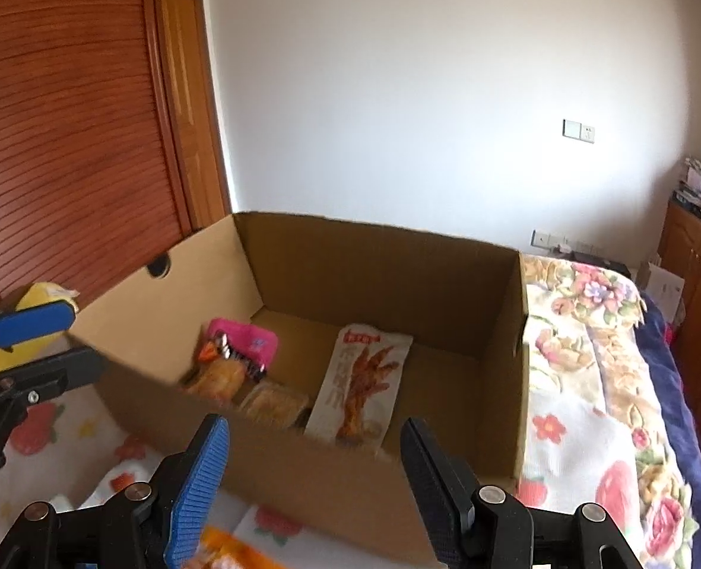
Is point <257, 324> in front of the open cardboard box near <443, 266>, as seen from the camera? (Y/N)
N
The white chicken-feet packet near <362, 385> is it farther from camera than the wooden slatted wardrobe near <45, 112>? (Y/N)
N
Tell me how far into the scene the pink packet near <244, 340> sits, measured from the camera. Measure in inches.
13.0 in
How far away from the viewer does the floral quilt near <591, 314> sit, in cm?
83.9 cm
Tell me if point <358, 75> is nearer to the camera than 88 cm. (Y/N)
N
